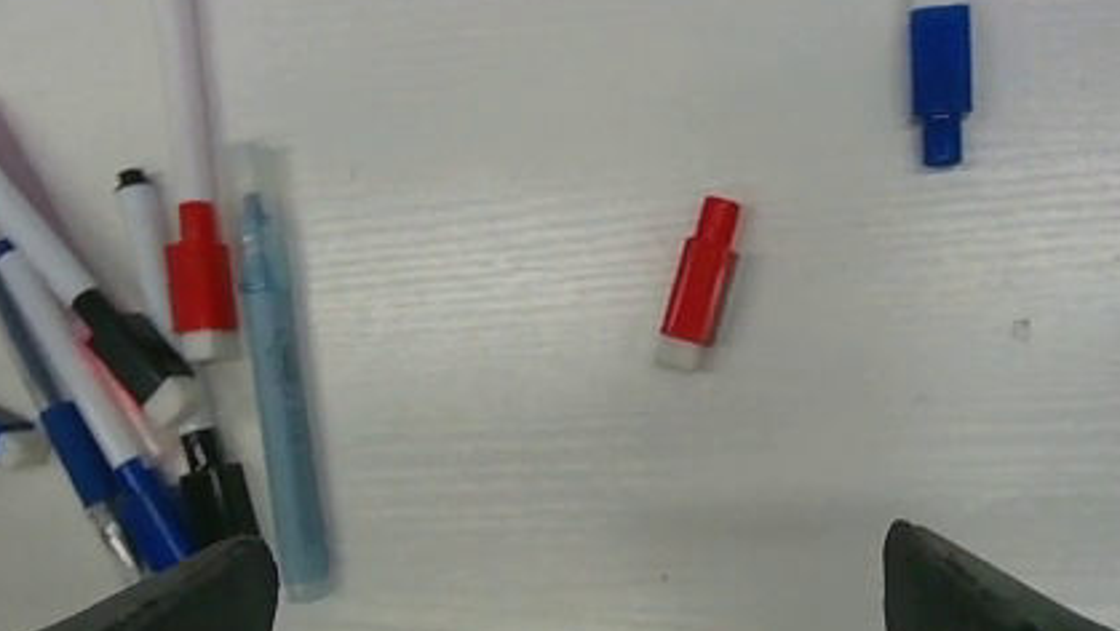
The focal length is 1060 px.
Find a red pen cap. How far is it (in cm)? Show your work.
Location: (704, 266)
Edges: (686, 342), (724, 197)
Apparent size = sqrt((724 - 686)^2 + (342 - 197)^2) = 150 px
Physical size: about 3.4 cm
Depth = focal length * physical size / apparent size = 1060 * 3.4 / 150 = 24.0 cm
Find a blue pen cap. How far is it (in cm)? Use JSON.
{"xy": [942, 44], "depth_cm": 22.5}
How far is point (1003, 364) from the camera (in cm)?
23.7
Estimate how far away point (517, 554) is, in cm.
26.5
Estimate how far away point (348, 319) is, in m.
0.269
